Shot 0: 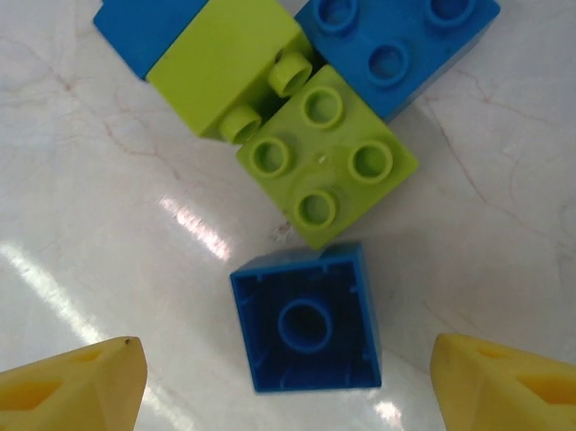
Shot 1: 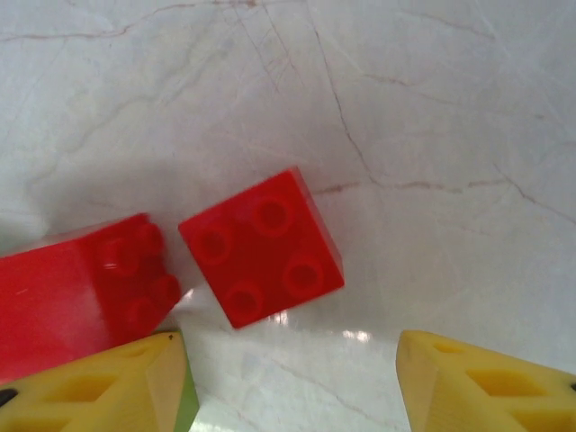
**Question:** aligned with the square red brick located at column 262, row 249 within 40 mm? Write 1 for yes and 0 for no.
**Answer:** 1

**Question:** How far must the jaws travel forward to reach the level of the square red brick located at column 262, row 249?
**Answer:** I'd say 5 mm.

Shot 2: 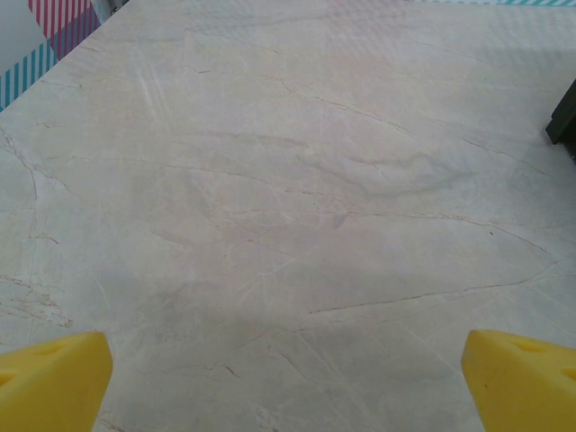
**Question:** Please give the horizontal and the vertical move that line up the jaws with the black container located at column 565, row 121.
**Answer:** 160 mm to the right and 34 mm up.

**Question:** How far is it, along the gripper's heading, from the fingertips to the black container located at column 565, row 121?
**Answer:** 134 mm from the fingertips.

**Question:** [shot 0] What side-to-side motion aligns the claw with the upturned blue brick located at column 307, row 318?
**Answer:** Something like 5 mm to the right.

